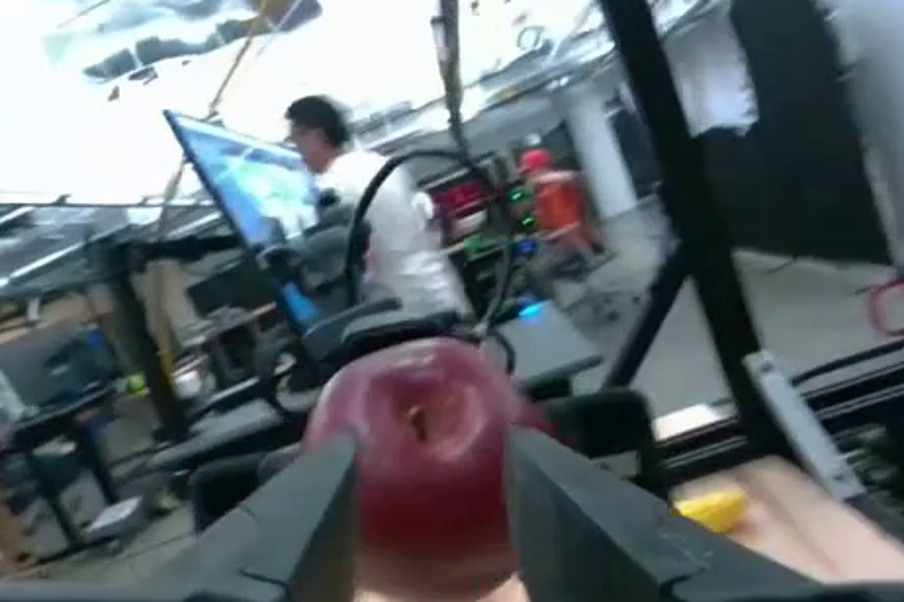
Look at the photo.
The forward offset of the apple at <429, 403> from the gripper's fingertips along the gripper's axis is 3.7 cm.
